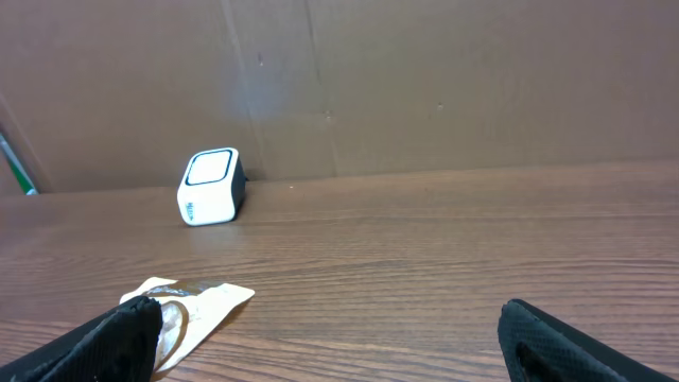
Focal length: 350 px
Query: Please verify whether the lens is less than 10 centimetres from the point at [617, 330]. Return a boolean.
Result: false
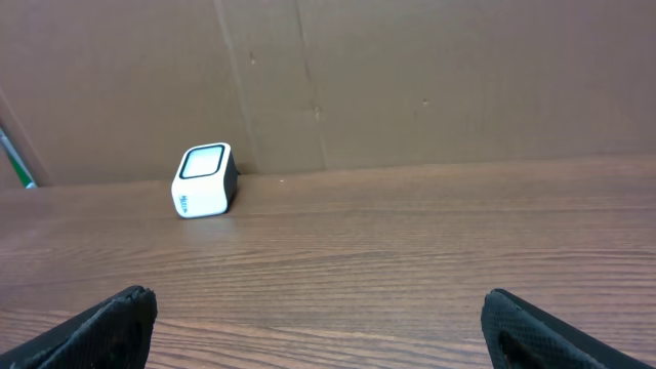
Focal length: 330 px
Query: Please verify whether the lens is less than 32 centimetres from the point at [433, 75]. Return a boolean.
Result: false
